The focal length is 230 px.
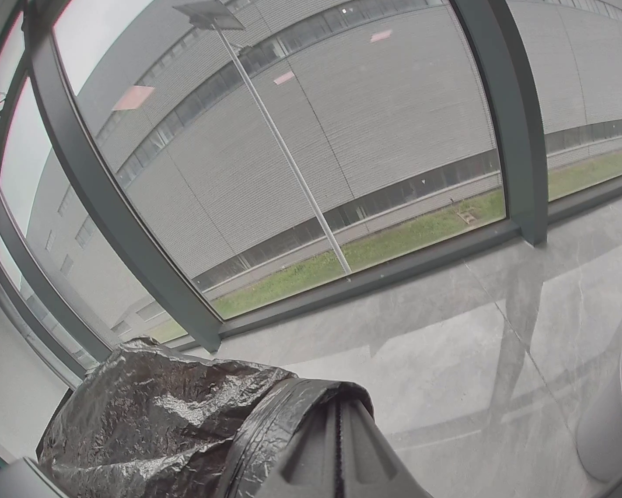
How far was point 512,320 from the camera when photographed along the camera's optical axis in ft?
1.437

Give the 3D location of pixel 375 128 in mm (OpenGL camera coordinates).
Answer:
(180, 355, -614)

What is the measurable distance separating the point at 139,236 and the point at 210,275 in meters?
0.311

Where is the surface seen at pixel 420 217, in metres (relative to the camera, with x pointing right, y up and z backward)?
(0.364, 0.112, -0.711)

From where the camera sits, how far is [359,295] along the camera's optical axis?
2.664 ft

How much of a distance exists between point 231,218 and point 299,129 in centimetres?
36.3

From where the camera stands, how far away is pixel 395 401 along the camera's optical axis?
17.20 inches

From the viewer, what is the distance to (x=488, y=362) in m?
0.391

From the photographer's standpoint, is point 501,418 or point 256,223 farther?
point 256,223

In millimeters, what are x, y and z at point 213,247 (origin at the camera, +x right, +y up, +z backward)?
(-363, 9, -825)

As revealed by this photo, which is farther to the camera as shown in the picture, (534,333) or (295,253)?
(295,253)

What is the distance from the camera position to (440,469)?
265mm

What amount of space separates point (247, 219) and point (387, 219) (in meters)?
0.466

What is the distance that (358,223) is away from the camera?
74.3 cm

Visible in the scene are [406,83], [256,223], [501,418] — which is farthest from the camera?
[256,223]

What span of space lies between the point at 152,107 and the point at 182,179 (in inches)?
10.66

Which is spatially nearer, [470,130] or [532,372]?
[532,372]

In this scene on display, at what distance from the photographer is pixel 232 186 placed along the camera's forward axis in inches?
28.45

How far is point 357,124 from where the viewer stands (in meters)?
0.614

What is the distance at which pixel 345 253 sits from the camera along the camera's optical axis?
2.603ft

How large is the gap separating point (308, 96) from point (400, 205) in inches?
16.96

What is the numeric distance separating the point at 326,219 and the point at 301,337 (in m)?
0.420

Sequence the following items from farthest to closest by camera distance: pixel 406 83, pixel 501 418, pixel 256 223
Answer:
pixel 256 223 > pixel 406 83 > pixel 501 418
